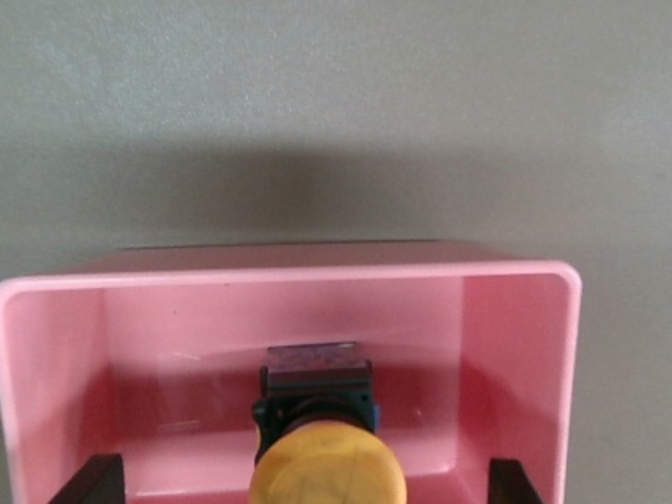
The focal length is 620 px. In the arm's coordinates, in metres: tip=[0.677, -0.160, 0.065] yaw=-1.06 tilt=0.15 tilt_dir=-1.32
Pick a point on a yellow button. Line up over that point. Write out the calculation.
Yellow button: pixel (328, 485)
Going straight down, the gripper lands at: (312, 474)
Offset right in the image: about 0.002 m
Offset up in the image: about 0.007 m
Image right, in the arm's axes = (cos(yaw), sin(yaw)) = (cos(-1.06), sin(-1.06)) = (0.489, -0.872)
Image up, in the arm's axes = (-sin(yaw), cos(yaw)) = (0.872, 0.489)
Move = offset right * image right + offset up * image up = 0.002 * (0.489, -0.872) + 0.007 * (0.872, 0.489) = (0.007, 0.002) m
Target = tip + move = (0.677, -0.160) + (0.007, 0.002) = (0.684, -0.158) m
Distance to move = sqrt(0.007^2 + 0.002^2) = 0.007 m
Lined up already (within 0.02 m)? 0.007 < 0.02, so yes
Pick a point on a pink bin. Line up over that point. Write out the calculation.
Pink bin: pixel (130, 354)
Going straight down, the gripper lands at: (312, 474)
Offset right in the image: about -0.057 m
Offset up in the image: about 0.016 m
Image right, in the arm's axes = (cos(yaw), sin(yaw)) = (cos(-1.06), sin(-1.06)) = (0.489, -0.872)
Image up, in the arm's axes = (-sin(yaw), cos(yaw)) = (0.872, 0.489)
Move = offset right * image right + offset up * image up = -0.057 * (0.489, -0.872) + 0.016 * (0.872, 0.489) = (-0.014, 0.058) m
Target = tip + move = (0.677, -0.160) + (-0.014, 0.058) = (0.663, -0.102) m
Distance to move = sqrt((-0.014)^2 + 0.058^2) = 0.060 m
Lined up already (within 0.02 m)? 0.060 >= 0.02, so no
